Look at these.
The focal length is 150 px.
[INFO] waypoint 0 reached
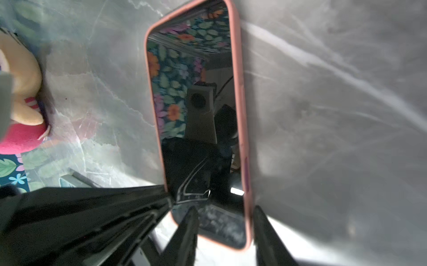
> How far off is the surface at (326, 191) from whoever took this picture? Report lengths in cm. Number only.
8.0
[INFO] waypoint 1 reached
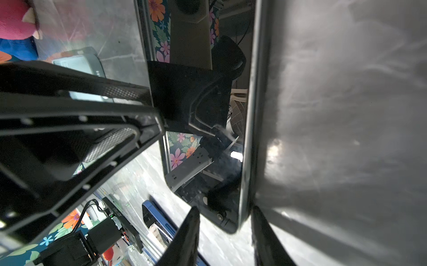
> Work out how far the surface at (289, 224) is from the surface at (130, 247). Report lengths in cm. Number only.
49.3
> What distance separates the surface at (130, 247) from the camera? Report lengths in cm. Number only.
39.9
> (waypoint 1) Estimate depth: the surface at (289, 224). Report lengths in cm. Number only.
8.5
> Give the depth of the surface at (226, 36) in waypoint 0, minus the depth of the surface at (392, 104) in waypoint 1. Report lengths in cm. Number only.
4.0
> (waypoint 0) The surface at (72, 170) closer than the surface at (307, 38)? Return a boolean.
false
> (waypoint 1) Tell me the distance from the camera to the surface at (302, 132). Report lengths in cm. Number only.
6.3
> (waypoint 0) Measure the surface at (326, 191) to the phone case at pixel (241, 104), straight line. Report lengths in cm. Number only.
6.4
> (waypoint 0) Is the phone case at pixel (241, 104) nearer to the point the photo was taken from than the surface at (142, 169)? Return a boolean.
true
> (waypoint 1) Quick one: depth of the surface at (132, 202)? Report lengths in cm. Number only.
29.0
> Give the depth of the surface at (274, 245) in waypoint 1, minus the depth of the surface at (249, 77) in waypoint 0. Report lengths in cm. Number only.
-2.7
